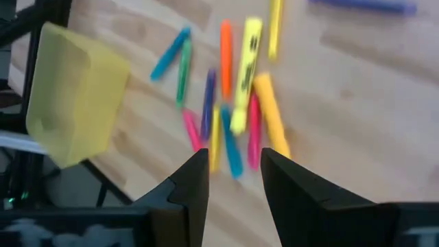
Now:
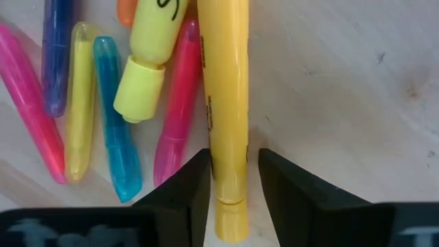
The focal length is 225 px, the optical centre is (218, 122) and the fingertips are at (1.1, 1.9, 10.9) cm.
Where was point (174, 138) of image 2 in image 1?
[255, 141]
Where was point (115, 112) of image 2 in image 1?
[229, 131]
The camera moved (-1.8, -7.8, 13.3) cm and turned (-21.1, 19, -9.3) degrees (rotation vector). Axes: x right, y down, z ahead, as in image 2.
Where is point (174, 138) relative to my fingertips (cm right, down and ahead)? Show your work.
Match in image 1: (255, 141)
Lens distortion: small
Corrected for the turn = (255, 141) rotated by (21.1, -19, 9.3) degrees = (182, 56)
Shift in y = 56 - 138 = -82 px
Pixels from centre = 56 - 122 = -66 px
Depth = (focal length * move down - pixels from centre * move ahead) / shift = (225 * (-7.8) - (-66) * 13.3) / (-82) = (-1755 - (-877.8)) / (-82) = -877.2 / (-82) = 10.7 cm
Right of the camera = (x - centre x) * depth / focal length = (174 - 218) * 10.7 / 225 = -2.1 cm
Down from the camera = (y - centre y) * depth / focal length = (138 - 122) * 10.7 / 225 = 0.8 cm
From the fingertips = (right, down, depth) - fingertips = (-2.1, 0.8, 10.7) - (1.1, 1.9, 10.9) = (-3.2, -1.1, -0.2) cm
Would the fingertips close on that exact spot? maybe
